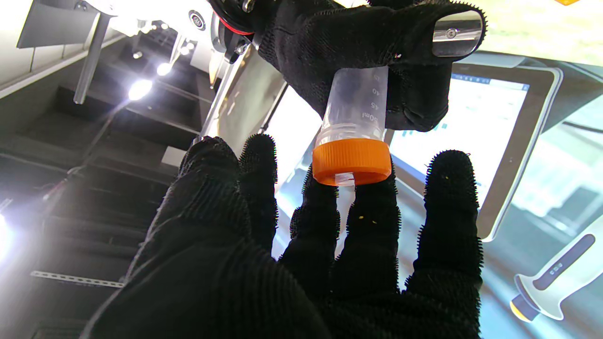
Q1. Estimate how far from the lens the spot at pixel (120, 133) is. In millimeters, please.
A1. I'd say 3711mm.

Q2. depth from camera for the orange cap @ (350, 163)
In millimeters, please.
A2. Roughly 102mm from the viewpoint.

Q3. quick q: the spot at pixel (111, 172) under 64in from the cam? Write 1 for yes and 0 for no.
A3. 0

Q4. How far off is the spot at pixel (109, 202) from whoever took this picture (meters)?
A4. Roughly 2.649m from the viewpoint.

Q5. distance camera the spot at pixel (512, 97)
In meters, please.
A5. It's about 0.575m away.

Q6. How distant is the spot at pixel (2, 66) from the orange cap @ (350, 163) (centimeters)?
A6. About 418.0cm apart.

